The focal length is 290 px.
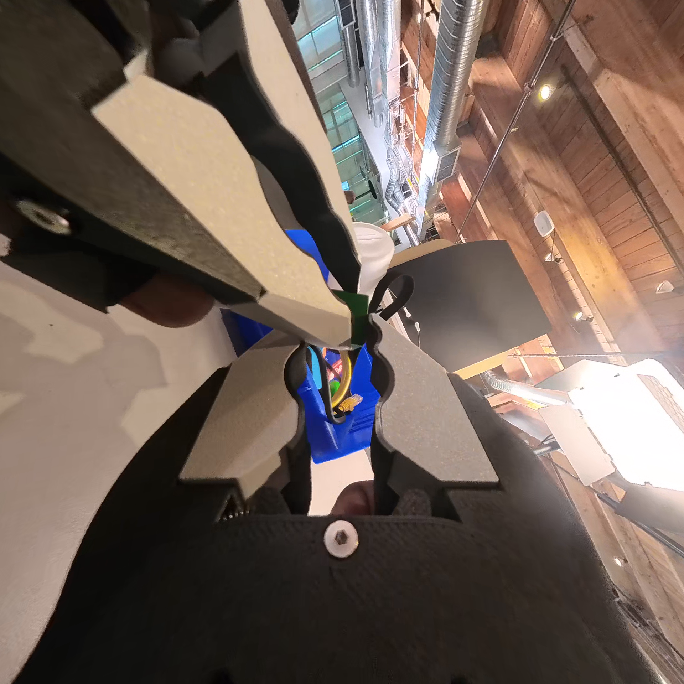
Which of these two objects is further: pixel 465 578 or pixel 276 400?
pixel 276 400

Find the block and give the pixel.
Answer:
[358, 309]

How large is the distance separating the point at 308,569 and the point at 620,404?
72.1cm

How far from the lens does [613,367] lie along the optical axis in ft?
1.592

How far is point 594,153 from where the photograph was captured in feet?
8.999

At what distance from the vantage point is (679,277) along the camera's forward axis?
8.103 feet

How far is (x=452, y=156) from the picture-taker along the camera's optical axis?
13.235 ft

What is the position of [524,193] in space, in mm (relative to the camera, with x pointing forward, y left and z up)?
(3952, -2514, 2048)

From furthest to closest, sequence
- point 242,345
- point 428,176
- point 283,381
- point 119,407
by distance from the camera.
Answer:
point 428,176 → point 242,345 → point 119,407 → point 283,381

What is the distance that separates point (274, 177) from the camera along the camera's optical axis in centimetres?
10.0

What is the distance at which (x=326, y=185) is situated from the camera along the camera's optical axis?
10.0cm

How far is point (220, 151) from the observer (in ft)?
0.201

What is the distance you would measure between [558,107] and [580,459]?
151.72 inches

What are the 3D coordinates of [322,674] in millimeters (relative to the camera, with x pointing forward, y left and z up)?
(37, 3, -43)

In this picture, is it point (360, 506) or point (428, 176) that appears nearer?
point (360, 506)

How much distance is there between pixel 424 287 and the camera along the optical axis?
2.264 feet

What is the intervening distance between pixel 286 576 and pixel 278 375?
0.178ft

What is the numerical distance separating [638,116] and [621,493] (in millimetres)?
4681
